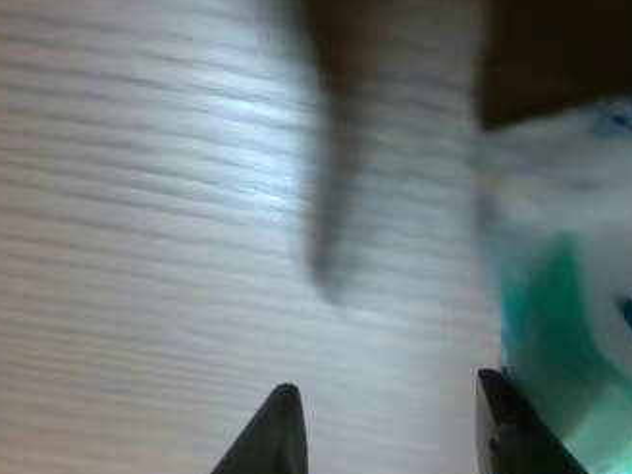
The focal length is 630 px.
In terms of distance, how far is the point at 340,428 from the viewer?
136 millimetres

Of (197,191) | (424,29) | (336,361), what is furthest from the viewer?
(336,361)

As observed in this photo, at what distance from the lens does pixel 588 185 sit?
0.077 m

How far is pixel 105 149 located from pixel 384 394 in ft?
0.232

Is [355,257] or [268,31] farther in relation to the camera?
[355,257]

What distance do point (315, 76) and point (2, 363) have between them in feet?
0.305

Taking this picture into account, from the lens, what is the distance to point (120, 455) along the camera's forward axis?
153mm

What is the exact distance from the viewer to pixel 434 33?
0.076 m

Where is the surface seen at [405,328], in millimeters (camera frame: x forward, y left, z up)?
(113, -16, -16)

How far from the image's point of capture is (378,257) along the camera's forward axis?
0.102 m

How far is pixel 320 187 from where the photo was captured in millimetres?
94

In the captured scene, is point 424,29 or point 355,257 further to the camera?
point 355,257

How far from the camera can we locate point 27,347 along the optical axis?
12.8cm

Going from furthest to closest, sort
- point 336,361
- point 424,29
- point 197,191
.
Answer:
1. point 336,361
2. point 197,191
3. point 424,29

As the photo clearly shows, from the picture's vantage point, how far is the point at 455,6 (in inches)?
2.90

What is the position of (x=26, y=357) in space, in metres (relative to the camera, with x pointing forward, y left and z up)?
(0.131, 0.057, -0.024)

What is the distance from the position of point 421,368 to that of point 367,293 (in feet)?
0.073

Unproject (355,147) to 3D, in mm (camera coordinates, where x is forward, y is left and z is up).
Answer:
(89, -6, 13)

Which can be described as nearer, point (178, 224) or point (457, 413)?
point (178, 224)

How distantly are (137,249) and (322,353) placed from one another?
3.9 centimetres

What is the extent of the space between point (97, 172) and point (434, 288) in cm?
5.7

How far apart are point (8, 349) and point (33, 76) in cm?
6.5

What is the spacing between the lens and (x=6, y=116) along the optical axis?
3.64 inches
